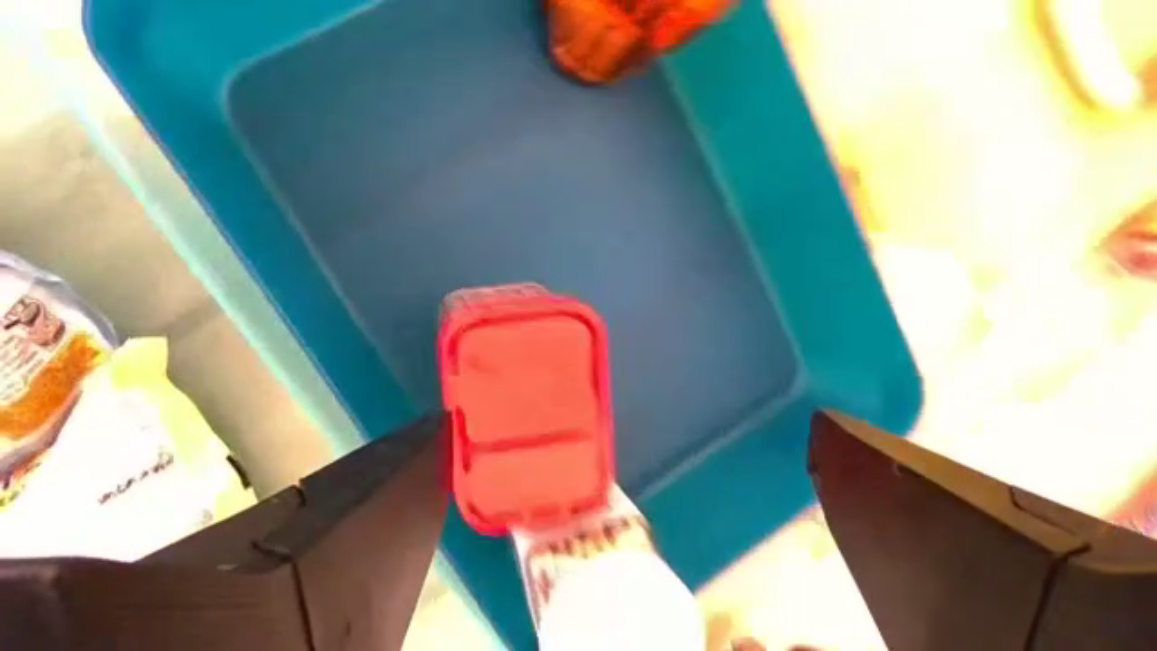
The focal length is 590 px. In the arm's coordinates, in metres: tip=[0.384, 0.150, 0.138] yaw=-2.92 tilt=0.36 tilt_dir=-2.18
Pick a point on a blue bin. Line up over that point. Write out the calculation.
Blue bin: at (541, 216)
Where the gripper would land: (564, 376)
Gap right in the image ≈ 0.011 m (as if seen from straight overhead; perspective puts the point's pixel left of the landing spot)
Gap up in the image ≈ 0.052 m
Image right, in the arm's axes = (cos(yaw), sin(yaw)) = (cos(-2.92), sin(-2.92)) = (-0.976, -0.220)
Image up, in the arm's axes = (-sin(yaw), cos(yaw)) = (0.220, -0.976)
Move = gap right × image right + gap up × image up = 0.011 × (-0.976, -0.220) + 0.052 × (0.220, -0.976) = (0.001, -0.053) m
New position = tip + move = (0.384, 0.150) + (0.001, -0.053) = (0.385, 0.097) m
Length of the move = √(0.001² + (-0.053)²) = 0.053 m
Lined up before moving (within 0.02 m)? 0.053 ≥ 0.02, so no
